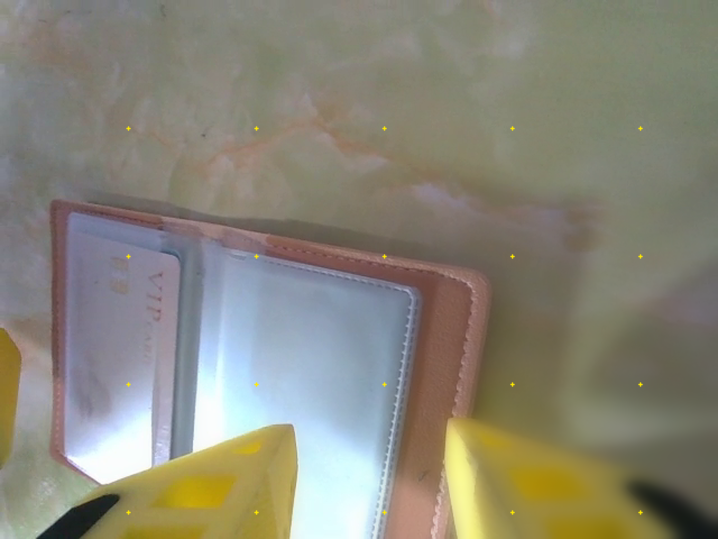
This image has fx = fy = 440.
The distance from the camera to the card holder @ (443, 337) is 10.1 centimeters.
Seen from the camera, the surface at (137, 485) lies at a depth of 6.7 centimeters.
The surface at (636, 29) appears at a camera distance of 8.0 centimeters.
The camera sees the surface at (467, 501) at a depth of 7.6 centimeters.
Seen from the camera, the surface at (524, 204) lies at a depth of 9.2 centimeters.
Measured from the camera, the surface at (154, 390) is 14.5 centimeters away.
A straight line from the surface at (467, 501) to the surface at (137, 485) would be 5.4 centimeters long.
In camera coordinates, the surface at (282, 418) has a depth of 12.2 centimeters.
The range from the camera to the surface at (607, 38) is 8.2 centimeters.
